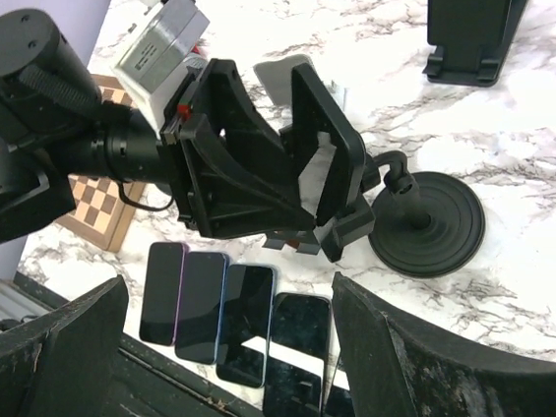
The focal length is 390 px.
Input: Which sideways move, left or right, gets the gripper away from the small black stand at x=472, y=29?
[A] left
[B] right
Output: [A]
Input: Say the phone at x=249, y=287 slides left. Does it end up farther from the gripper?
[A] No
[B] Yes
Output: [A]
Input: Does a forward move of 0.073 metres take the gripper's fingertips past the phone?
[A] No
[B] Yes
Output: [A]
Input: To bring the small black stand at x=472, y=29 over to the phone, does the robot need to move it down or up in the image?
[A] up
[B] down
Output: [B]
